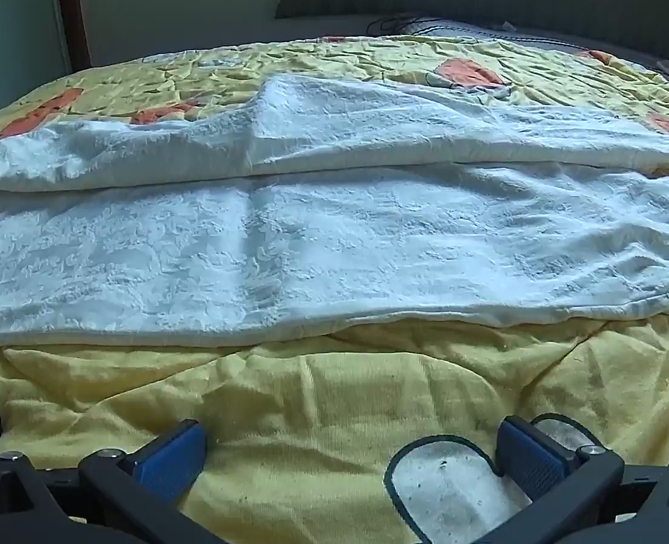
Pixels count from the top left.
Report the depth value at the spot at [296, 419]. About 13.7 centimeters
What distance is the spot at [172, 315] from the camera at? About 17.4 centimeters
Who is nearer to the camera, the spot at [488, 229] or the spot at [633, 35]? The spot at [488, 229]
Could you tell me how far apart the spot at [172, 315] and the spot at [587, 13] really are? About 162.9 centimeters
Which one is closer up, the spot at [385, 143] or the spot at [587, 13]? The spot at [385, 143]
